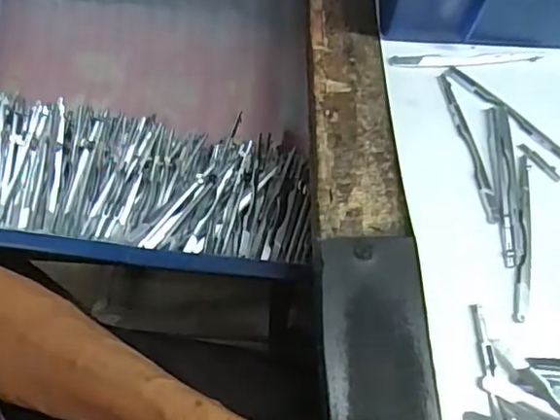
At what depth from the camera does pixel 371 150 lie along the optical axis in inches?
14.10

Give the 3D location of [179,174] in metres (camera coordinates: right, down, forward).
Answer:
(-0.085, -0.030, 0.494)

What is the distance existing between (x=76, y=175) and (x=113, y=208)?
0.133ft

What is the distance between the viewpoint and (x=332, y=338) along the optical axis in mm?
297

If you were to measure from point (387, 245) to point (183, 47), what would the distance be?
39.6 centimetres

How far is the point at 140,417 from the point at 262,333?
269 millimetres

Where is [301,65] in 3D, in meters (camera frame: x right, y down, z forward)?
(0.022, -0.148, 0.598)

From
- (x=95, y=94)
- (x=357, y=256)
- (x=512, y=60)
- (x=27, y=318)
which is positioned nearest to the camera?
(x=27, y=318)

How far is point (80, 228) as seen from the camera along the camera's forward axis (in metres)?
0.467

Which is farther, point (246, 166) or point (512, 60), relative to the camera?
point (246, 166)

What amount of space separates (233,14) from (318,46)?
0.227 meters

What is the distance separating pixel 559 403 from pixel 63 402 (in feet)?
0.803

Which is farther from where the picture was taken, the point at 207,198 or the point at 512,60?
the point at 207,198

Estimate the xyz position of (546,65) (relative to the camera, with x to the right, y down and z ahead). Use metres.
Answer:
(0.178, -0.096, 0.388)

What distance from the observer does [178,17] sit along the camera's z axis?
1.951 ft

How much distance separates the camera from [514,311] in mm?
321

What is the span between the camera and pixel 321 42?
15.23 inches

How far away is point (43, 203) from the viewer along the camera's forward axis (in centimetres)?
46.7

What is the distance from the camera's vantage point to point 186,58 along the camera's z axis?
0.638 metres

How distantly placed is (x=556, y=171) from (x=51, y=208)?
371mm

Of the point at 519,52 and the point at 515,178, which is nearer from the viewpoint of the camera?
the point at 515,178

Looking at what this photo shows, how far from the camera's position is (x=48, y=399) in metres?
0.278

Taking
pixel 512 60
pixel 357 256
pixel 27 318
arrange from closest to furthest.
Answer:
1. pixel 27 318
2. pixel 357 256
3. pixel 512 60
